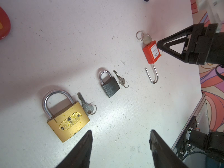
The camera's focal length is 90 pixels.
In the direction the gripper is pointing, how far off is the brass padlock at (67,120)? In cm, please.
Looks like 4.3 cm.
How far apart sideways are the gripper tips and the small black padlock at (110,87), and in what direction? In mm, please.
Looks like 19 mm to the left.
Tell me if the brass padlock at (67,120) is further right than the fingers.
no
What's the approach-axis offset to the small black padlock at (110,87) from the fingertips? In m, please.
Around 0.105 m to go.
